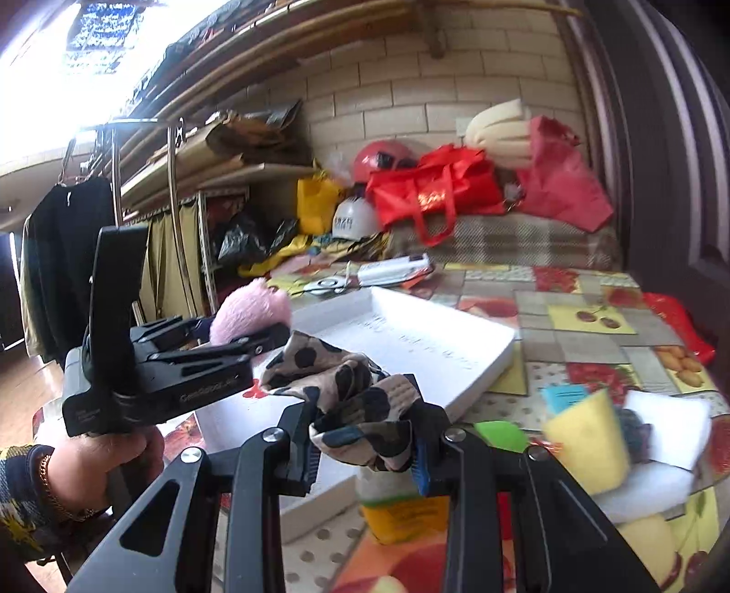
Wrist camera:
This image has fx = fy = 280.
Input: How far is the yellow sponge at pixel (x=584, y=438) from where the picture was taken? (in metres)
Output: 0.106 m.
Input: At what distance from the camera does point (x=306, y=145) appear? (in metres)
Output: 1.151 m.
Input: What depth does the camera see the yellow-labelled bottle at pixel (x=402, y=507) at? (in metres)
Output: 0.100 m.
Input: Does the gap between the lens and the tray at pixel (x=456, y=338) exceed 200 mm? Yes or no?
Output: Yes.
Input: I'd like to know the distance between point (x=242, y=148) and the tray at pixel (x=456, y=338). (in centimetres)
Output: 90.4 cm.
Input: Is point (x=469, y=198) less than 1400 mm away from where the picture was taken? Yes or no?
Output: Yes.
